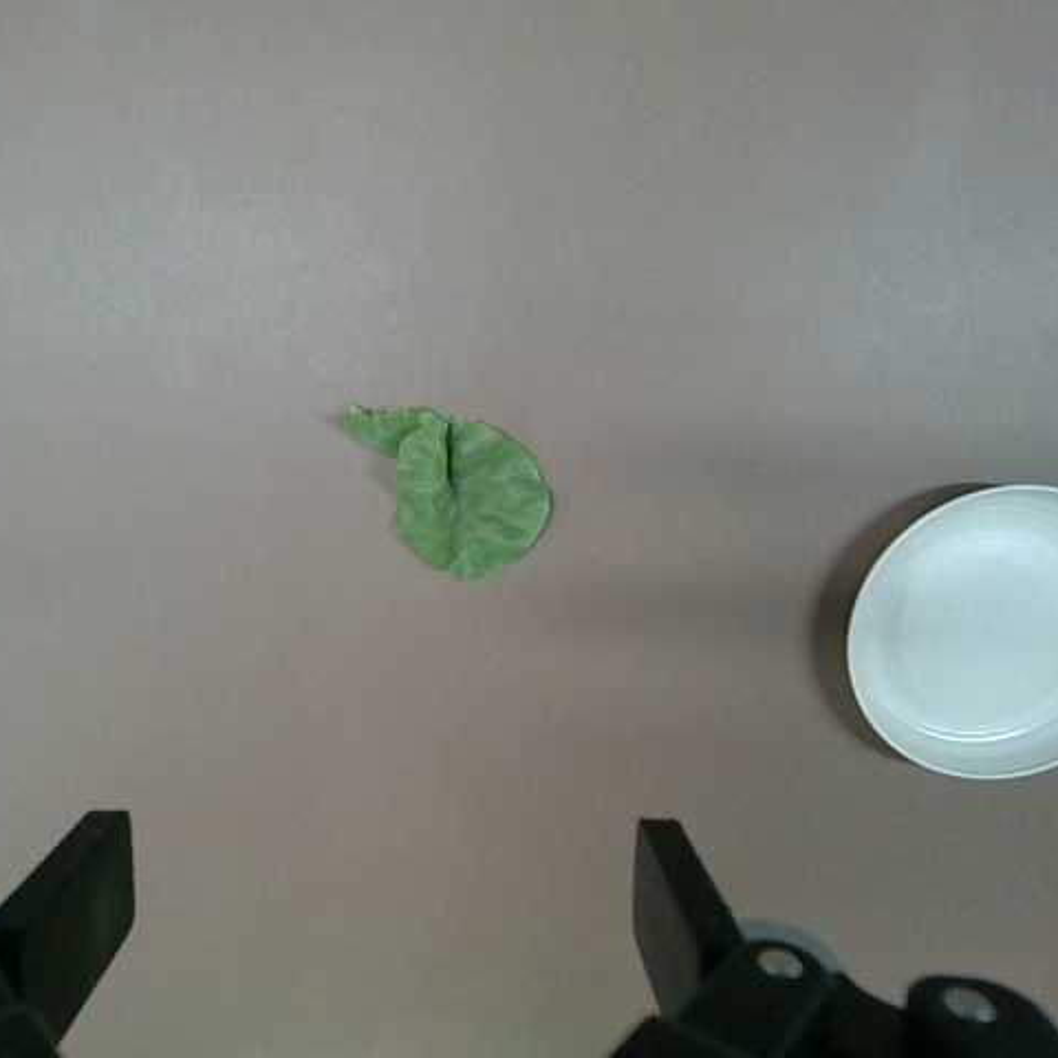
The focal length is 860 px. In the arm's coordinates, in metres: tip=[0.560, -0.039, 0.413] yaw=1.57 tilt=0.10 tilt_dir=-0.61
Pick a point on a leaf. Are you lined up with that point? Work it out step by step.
Leaf: pixel (472, 494)
Going straight down, the gripper lands at: (459, 526)
Gap right in the image ≈ 0.009 m
Gap up in the image ≈ 0.021 m
Image right, in the arm's axes = (cos(yaw), sin(yaw)) = (cos(1.57), sin(1.57)) = (0.001, 1.000)
Image up, in the arm's axes = (-sin(yaw), cos(yaw)) = (-1.000, 0.001)
Move = gap right · image right + gap up · image up = 0.009 · (0.001, 1.000) + 0.021 · (-1.000, 0.001) = (-0.021, 0.009) m
Target = tip + move = (0.560, -0.039) + (-0.021, 0.009) = (0.539, -0.030) m
Length of the move = √((-0.021)² + 0.009²) = 0.023 m
Lined up (within 0.02 m)? 0.023 ≥ 0.02, so no
